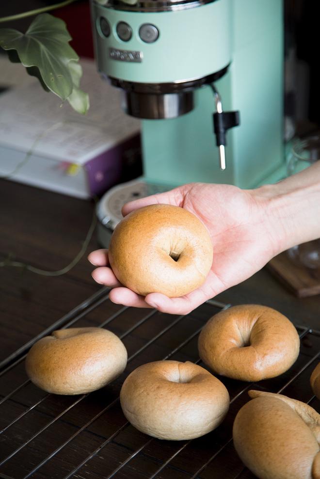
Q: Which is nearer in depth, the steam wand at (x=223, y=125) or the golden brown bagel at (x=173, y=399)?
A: the golden brown bagel
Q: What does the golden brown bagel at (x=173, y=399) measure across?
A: 10cm
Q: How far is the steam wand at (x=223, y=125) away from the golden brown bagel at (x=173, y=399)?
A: 35cm
